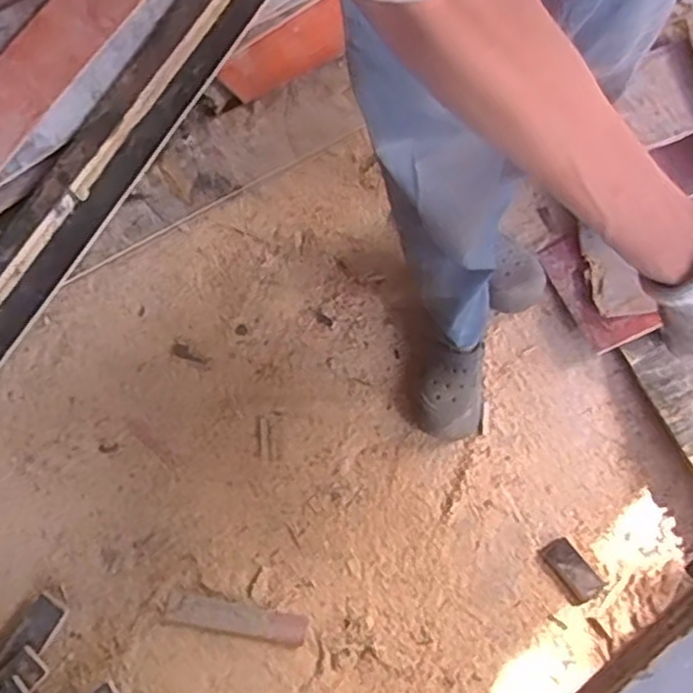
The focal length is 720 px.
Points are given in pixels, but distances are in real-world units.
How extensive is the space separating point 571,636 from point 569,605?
0.050m

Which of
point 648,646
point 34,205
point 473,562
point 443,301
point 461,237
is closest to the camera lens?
point 648,646

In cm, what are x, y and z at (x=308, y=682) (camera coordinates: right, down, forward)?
(-6.6, 58.9, 127.0)

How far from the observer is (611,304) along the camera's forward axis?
133.1cm

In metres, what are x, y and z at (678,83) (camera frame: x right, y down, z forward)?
(0.649, -0.513, 1.415)

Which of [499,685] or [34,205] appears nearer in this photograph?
[499,685]

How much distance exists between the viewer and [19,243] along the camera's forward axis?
1496mm

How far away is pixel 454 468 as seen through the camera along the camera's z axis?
4.432 feet

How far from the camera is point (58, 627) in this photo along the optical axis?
1.310m

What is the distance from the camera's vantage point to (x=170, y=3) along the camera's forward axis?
5.188 feet

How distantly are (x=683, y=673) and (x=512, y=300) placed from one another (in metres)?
0.964

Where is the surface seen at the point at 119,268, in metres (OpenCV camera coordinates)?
(-0.481, -0.165, 1.539)

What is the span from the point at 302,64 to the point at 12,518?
1173 millimetres

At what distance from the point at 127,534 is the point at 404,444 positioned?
55.1cm

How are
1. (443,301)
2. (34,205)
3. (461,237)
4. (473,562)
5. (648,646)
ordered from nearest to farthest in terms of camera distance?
(648,646) → (461,237) → (443,301) → (473,562) → (34,205)

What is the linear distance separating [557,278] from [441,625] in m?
0.683

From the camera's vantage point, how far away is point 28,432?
1.452m

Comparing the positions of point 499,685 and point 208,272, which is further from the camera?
point 208,272

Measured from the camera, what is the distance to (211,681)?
1.280m

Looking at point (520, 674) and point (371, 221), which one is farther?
point (371, 221)

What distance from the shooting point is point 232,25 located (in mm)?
1569

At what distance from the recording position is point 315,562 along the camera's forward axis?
1.327 meters

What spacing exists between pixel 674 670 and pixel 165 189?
4.362 ft
